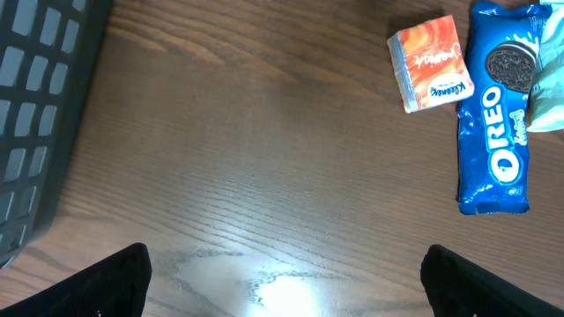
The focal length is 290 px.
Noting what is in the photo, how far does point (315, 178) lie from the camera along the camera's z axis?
28.9 cm

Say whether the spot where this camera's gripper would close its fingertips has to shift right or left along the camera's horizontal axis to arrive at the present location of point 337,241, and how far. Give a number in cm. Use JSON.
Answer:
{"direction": "right", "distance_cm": 5.5}

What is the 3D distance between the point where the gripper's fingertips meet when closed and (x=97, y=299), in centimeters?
5.2

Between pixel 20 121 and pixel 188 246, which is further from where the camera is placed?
pixel 188 246

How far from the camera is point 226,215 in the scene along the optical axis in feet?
0.97

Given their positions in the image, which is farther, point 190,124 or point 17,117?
point 190,124

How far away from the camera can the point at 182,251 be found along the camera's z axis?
11.76 inches

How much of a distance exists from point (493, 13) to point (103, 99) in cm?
38.5

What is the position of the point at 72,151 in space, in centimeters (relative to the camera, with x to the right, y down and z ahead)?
(-22.2, -0.8, 29.7)

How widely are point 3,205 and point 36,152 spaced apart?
4.8 cm

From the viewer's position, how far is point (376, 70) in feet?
0.92

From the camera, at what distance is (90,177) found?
0.30 m

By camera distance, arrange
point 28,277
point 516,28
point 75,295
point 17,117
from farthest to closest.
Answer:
1. point 28,277
2. point 516,28
3. point 17,117
4. point 75,295

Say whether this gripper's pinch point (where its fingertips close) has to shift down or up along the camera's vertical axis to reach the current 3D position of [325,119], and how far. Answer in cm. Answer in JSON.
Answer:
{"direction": "up", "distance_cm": 7.4}

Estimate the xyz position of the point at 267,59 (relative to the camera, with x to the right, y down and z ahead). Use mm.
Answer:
(-17, -99, 283)

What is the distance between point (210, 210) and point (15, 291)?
0.23 meters

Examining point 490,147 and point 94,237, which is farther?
point 94,237

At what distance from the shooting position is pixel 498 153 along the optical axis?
0.25 metres

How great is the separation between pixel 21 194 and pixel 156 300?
6.38 inches

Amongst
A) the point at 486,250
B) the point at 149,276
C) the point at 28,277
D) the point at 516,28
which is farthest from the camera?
the point at 28,277

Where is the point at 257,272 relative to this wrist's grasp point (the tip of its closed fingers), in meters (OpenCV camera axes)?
(-0.027, 0.084, 0.202)

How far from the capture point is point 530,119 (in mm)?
260

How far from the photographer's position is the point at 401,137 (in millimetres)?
283

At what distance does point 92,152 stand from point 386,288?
1.100 feet

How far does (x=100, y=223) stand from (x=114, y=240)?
0.078ft

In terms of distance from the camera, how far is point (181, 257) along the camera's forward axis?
0.982 feet

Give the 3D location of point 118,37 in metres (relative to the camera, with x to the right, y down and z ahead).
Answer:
(-0.168, -0.124, 0.287)
